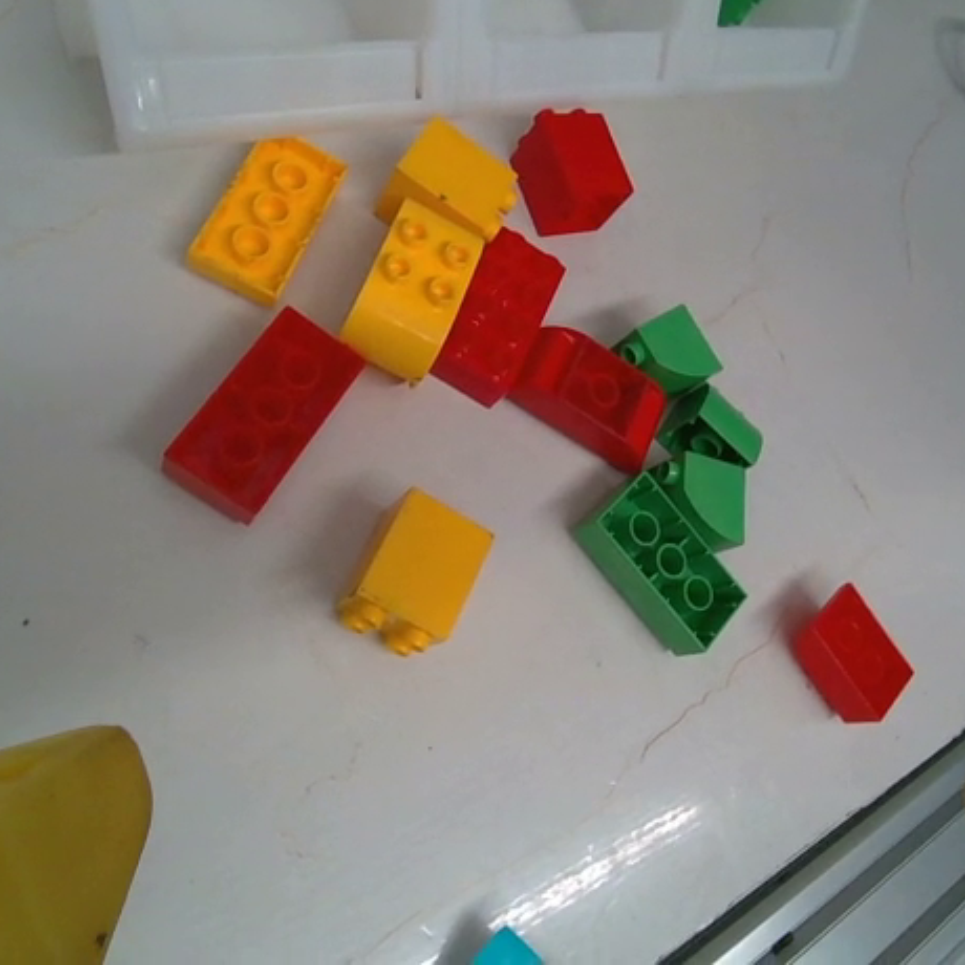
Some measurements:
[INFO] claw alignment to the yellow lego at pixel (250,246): 0.103 m left, then 0.016 m up
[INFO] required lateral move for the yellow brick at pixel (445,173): left
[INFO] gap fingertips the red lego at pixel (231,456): 0.182 m
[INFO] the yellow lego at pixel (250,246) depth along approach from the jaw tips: 0.216 m
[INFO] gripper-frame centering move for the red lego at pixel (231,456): 0.095 m left, then 0.033 m down
